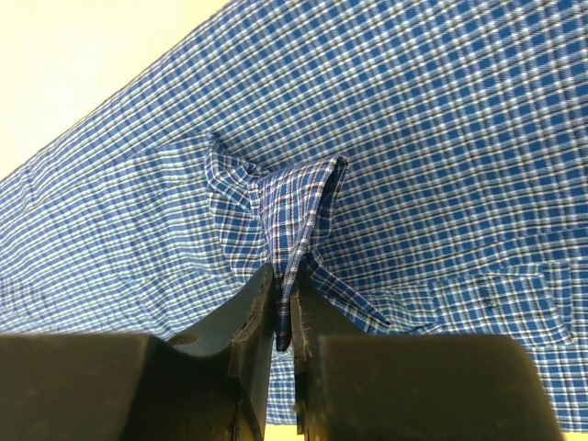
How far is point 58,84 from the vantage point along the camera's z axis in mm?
236

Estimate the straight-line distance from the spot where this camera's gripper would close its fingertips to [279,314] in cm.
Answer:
2.8

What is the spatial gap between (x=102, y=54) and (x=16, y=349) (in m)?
0.231

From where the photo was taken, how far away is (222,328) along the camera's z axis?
8.1 centimetres

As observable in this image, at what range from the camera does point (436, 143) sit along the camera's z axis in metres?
0.155

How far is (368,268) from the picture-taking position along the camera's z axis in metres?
0.186

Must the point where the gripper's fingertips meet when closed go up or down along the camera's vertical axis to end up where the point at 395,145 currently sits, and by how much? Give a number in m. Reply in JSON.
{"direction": "up", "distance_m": 0.054}

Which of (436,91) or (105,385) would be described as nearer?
(105,385)

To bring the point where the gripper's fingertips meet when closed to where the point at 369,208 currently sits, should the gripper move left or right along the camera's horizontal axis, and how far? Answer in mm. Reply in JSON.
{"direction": "right", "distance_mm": 41}

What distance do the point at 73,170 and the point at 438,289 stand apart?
0.242m

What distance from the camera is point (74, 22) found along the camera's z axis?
0.698 ft

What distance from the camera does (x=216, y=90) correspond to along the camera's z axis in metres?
0.183

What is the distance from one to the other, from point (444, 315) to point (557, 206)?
0.074 meters

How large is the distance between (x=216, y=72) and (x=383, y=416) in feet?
0.584

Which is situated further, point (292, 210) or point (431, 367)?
point (292, 210)

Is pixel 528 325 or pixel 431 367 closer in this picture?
pixel 431 367

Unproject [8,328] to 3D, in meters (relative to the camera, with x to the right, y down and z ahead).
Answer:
(-0.279, 0.102, 0.349)

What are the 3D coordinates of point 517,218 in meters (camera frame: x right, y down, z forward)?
(0.094, -0.002, 0.153)

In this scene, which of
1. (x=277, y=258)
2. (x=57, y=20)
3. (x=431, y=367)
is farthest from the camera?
(x=57, y=20)

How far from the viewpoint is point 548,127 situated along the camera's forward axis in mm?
133

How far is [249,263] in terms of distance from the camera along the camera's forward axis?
0.203 metres

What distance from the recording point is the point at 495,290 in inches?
6.85

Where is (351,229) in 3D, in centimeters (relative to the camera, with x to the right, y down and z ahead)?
(2.8, 0.3, 18.3)

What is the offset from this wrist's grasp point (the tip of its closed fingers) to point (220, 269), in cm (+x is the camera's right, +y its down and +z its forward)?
(-4.0, 0.9, 6.9)

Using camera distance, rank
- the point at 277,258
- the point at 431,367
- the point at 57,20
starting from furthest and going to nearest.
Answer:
the point at 57,20, the point at 277,258, the point at 431,367

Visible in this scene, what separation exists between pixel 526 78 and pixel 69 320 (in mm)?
353

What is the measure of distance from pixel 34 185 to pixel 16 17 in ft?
0.366
